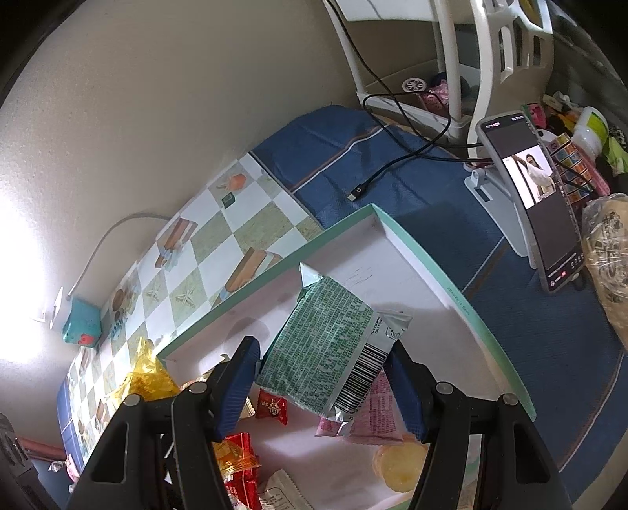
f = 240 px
Input: What depth does the camera see the green-printed packet at (330, 353) at? (in inches) A rough figure will do. Reply in plain English.
Output: The camera is 4 inches from the green-printed packet at (330, 353).
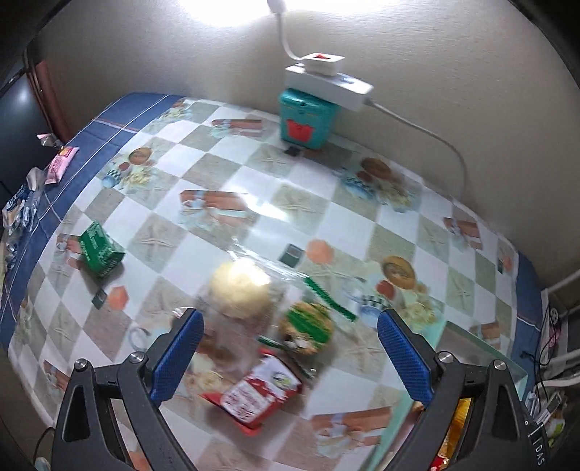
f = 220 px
Input: What depth does the camera see the checkered picture-print tablecloth at (396, 203) at? (in inches) A rough figure will do. Reply in plain English.
Output: The camera is 12 inches from the checkered picture-print tablecloth at (396, 203).
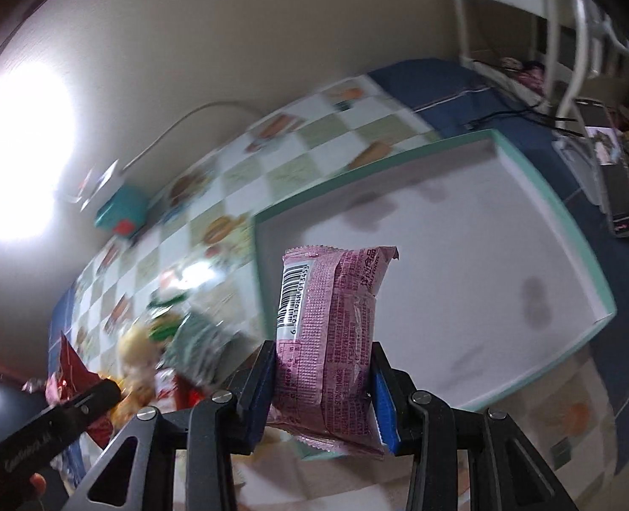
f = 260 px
Input: What depth does the camera see the spot at pixel (405, 224) at? (in inches) A rough figure will do. Reply in plain English.
Output: The camera is 9 inches from the spot at pixel (405, 224).
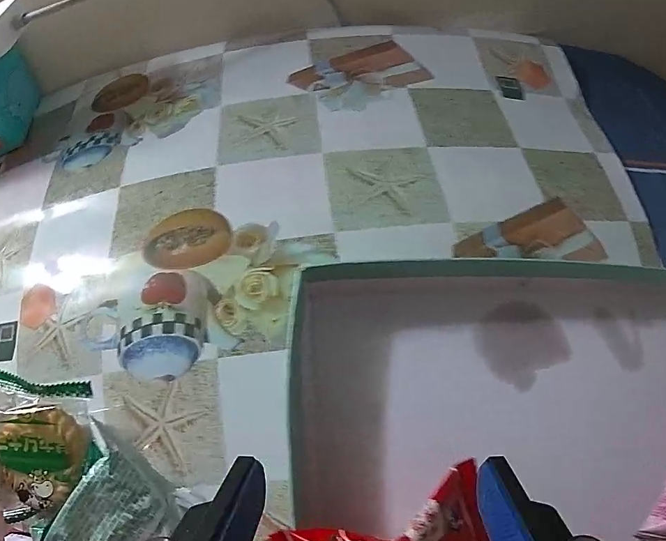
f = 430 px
Input: What depth does the camera see the spot at pixel (46, 318) at? (in inches) A rough figure will do. Reply in plain English.
Output: The camera is 9 inches from the spot at pixel (46, 318).
